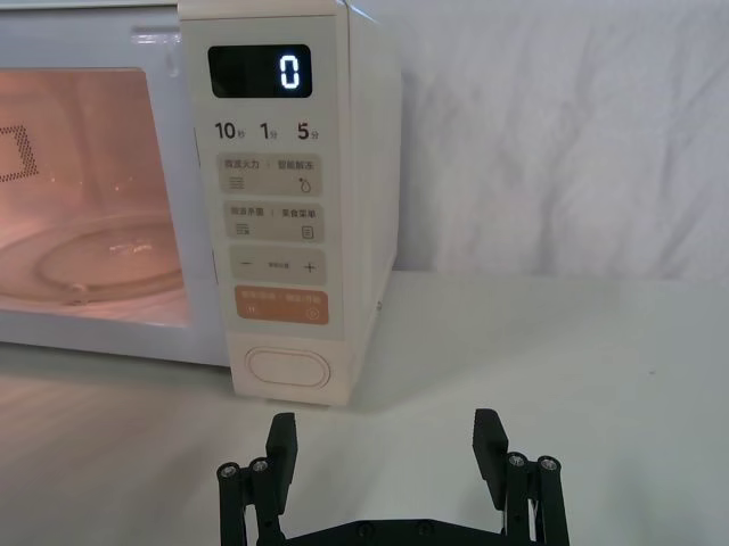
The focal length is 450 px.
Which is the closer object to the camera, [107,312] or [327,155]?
[327,155]

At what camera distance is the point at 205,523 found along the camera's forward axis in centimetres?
23.7

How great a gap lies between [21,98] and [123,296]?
287 millimetres

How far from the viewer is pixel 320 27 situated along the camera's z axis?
0.209 meters

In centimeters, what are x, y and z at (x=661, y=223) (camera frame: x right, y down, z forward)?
(37.2, -6.5, 55.5)

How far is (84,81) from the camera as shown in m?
0.531

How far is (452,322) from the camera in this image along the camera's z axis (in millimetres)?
429

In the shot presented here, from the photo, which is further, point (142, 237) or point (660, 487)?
point (142, 237)

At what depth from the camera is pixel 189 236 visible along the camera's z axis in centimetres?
26.7

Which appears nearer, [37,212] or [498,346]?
[498,346]

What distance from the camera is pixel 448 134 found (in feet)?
1.795

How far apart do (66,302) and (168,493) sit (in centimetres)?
19.9

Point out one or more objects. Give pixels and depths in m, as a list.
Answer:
- wide pill-shaped cream button (291, 369): 0.294 m

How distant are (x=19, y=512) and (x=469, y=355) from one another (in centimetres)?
31.6

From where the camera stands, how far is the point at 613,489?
0.844 ft

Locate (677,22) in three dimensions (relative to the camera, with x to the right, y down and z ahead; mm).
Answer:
(336, -272, 477)

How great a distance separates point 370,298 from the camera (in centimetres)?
35.3

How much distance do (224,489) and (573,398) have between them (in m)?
0.274
